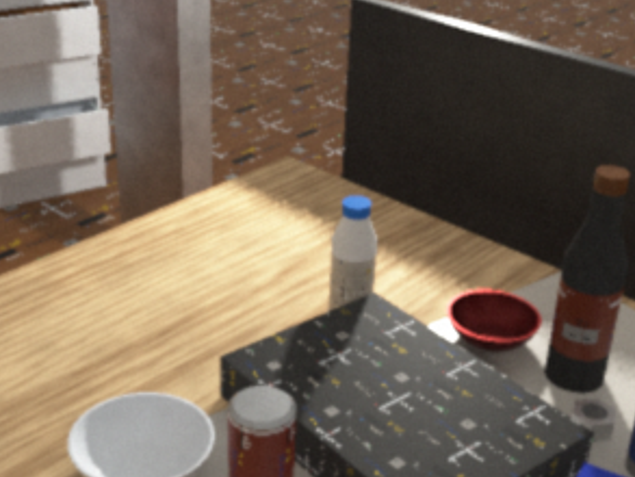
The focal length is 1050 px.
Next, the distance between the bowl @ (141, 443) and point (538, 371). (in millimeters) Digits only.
414
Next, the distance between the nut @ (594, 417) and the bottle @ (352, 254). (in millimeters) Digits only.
290
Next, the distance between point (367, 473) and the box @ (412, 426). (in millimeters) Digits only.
77
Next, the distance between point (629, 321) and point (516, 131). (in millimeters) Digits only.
347
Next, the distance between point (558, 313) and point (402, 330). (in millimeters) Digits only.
155
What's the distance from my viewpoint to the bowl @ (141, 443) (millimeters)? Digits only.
958
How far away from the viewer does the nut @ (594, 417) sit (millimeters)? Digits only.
1018
